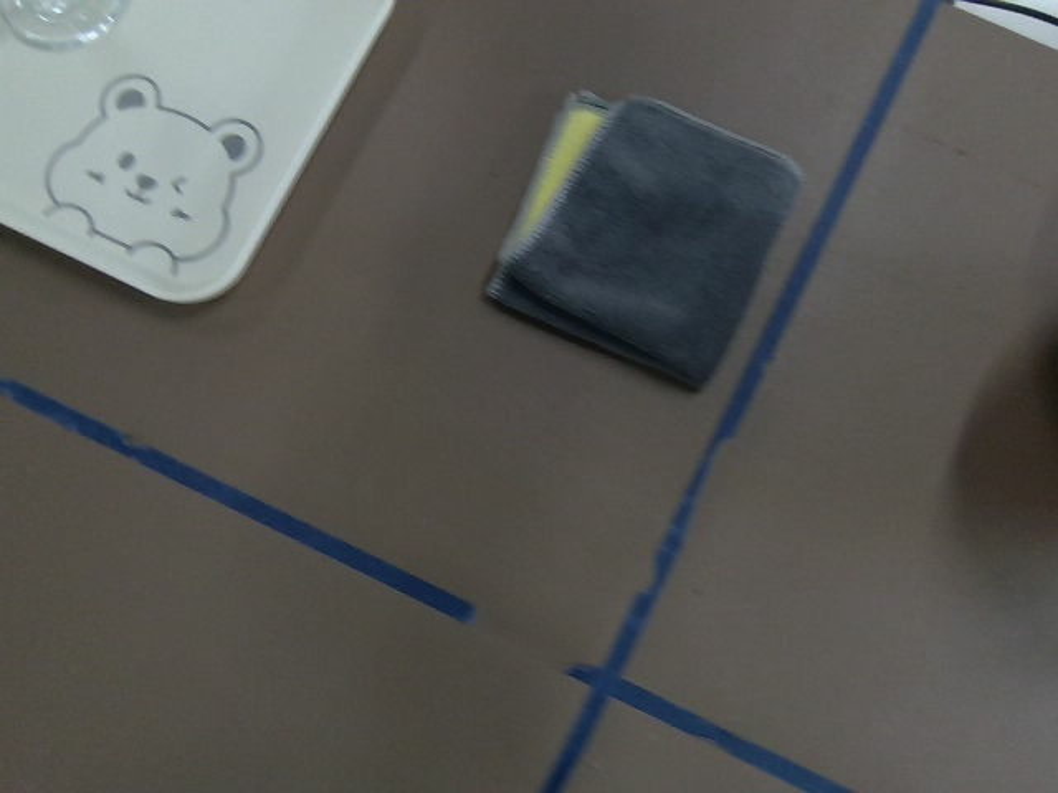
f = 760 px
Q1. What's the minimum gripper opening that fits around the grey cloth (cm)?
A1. about 10.7cm

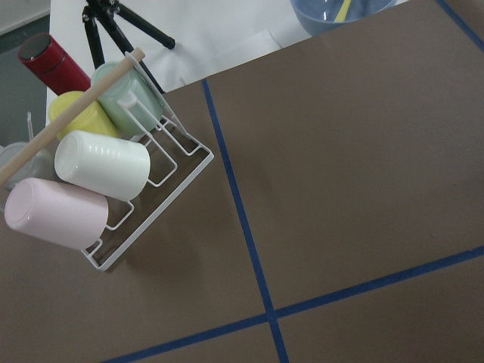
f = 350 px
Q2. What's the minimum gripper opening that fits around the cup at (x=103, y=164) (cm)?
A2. about 6.4cm

